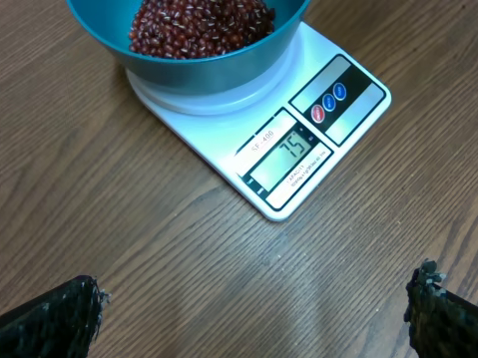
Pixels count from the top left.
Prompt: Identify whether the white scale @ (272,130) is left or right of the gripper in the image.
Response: right

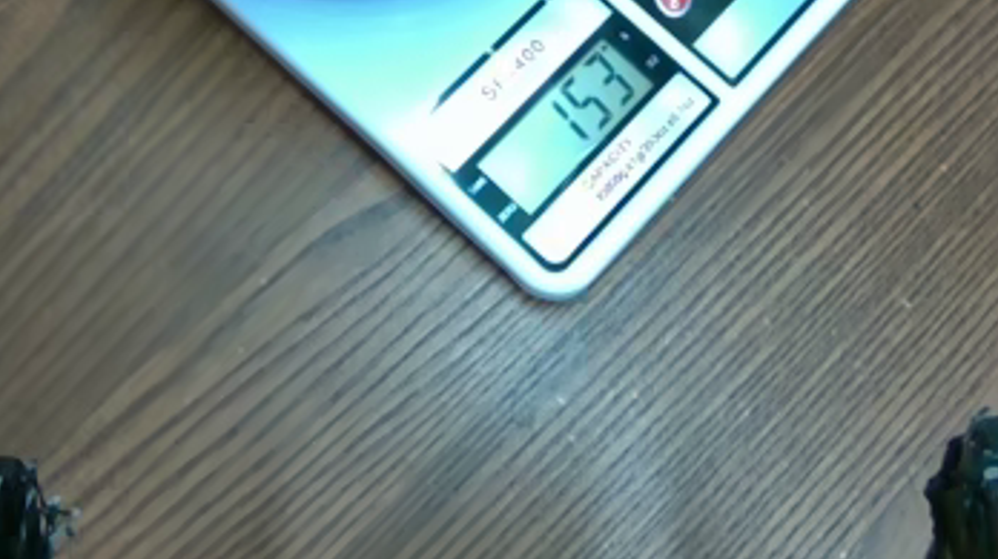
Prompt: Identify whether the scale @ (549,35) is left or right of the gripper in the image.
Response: right

